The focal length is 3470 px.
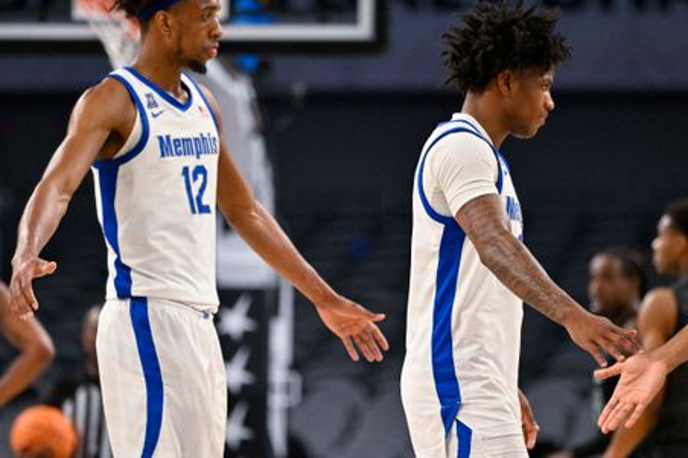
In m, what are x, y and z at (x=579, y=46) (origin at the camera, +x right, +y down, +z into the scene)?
(2.72, -2.12, 40.17)

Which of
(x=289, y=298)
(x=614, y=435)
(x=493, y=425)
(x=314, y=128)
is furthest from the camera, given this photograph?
(x=314, y=128)

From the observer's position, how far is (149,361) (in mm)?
10617

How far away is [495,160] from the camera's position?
34.8 ft

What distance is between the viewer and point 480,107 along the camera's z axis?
11.1 meters

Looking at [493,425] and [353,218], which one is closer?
[493,425]

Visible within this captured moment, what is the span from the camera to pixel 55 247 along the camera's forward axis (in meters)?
42.9

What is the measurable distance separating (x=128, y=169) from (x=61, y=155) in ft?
2.06

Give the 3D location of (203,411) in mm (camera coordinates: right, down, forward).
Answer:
(-436, 565, 10723)

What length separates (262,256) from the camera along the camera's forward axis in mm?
12018

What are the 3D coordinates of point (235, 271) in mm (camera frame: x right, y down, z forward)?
(-622, 244, 19831)

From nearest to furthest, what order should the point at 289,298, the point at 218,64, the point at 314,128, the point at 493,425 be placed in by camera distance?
the point at 493,425, the point at 218,64, the point at 289,298, the point at 314,128

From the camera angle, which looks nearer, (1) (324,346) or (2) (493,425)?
(2) (493,425)

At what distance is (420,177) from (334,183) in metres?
33.8

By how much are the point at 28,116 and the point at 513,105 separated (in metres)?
33.3

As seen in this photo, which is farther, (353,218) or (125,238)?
(353,218)

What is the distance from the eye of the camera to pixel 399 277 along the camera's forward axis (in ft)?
135

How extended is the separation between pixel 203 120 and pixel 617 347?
77.7 inches

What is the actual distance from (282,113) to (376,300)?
10.3ft

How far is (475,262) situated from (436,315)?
203 millimetres

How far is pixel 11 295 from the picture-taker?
9.63 meters

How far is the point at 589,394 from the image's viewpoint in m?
34.1

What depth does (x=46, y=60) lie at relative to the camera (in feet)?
136
